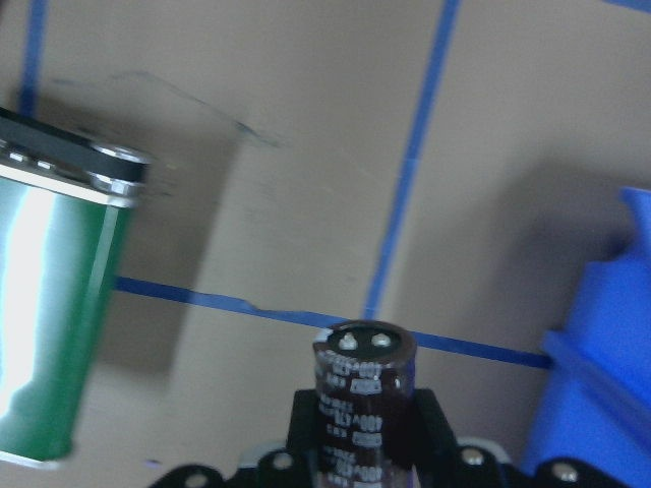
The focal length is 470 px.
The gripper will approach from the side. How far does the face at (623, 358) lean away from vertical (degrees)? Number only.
76
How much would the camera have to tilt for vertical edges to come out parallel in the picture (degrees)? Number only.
78
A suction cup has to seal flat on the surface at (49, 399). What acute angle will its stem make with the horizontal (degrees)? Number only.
89
